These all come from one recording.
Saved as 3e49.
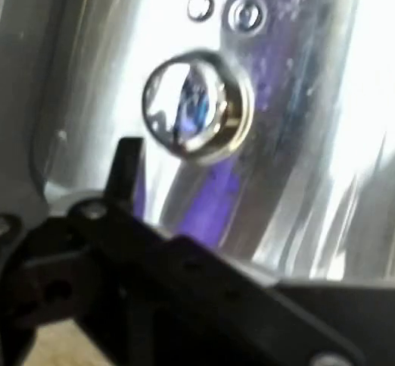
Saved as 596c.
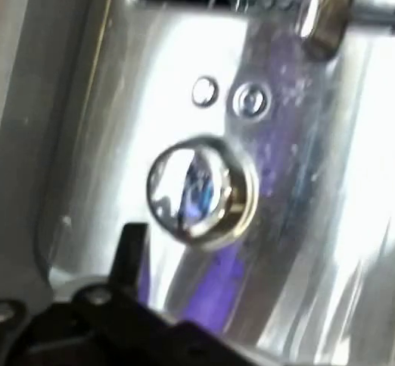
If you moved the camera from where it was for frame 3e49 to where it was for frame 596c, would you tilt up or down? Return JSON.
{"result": "up"}

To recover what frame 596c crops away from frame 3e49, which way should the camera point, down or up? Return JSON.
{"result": "down"}

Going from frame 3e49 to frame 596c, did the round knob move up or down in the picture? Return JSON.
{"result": "down"}

